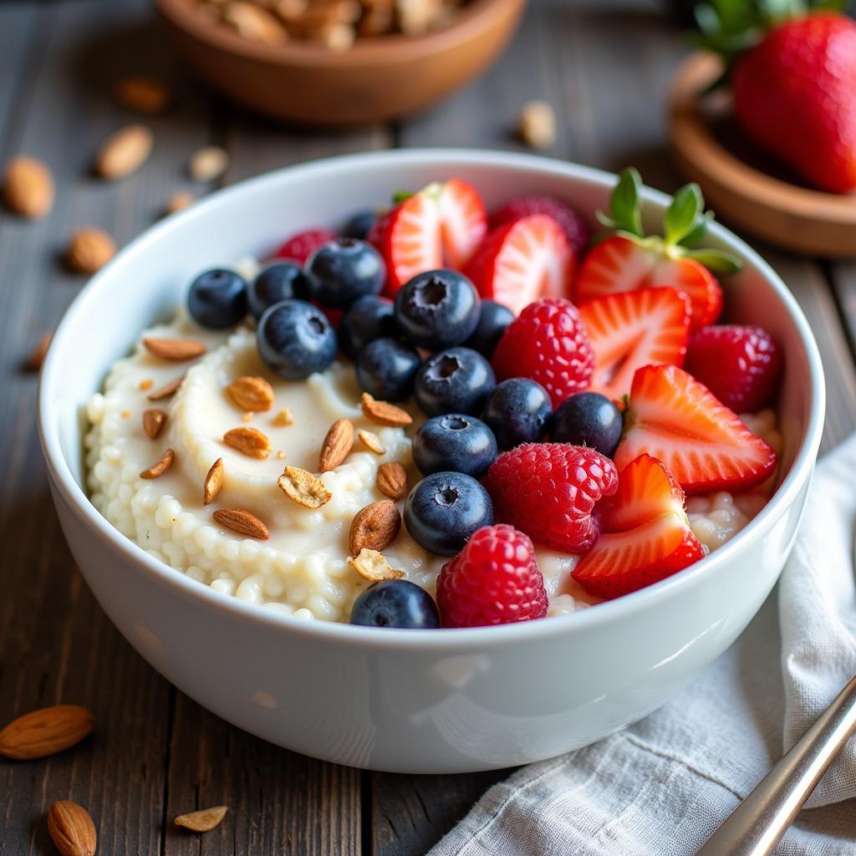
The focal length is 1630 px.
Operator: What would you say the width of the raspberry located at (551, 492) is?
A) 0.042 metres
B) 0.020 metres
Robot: B)
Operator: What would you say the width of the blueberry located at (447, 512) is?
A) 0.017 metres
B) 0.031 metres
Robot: A)
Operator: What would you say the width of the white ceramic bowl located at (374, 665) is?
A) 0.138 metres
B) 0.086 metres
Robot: A)
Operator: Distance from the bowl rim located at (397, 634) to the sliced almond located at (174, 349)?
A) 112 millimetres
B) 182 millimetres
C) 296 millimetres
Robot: A)
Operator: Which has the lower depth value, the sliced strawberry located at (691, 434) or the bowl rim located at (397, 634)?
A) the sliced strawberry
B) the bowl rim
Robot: B)
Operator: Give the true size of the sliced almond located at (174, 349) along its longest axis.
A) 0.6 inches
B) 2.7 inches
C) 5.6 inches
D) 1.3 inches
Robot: A)
